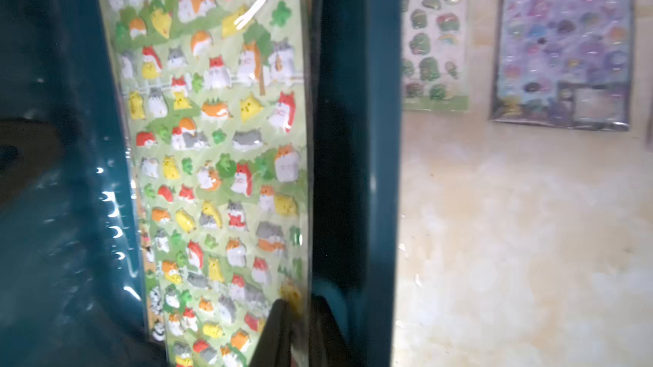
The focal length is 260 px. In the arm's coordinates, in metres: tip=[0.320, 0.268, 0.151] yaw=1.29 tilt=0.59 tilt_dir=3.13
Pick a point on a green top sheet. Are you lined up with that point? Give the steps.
Green top sheet: pixel (213, 135)
Spot straight below the gripper: (302, 315)
Offset right in the picture ≈ -0.037 m
Offset up in the picture ≈ 0.062 m
Picture right, in the arm's axes = (cos(yaw), sin(yaw)) = (cos(1.29), sin(1.29)) = (0.277, 0.961)
Picture up, in the arm's axes = (-sin(yaw), cos(yaw)) = (-0.961, 0.277)
Move = offset right × picture right + offset up × picture up = -0.037 × (0.277, 0.961) + 0.062 × (-0.961, 0.277) = (-0.070, -0.018) m
Target = tip + move = (0.320, 0.268) + (-0.070, -0.018) = (0.250, 0.250) m
Distance to move = √((-0.070)² + (-0.018)²) = 0.072 m
Lined up (within 0.02 m)? 0.072 ≥ 0.02, so no
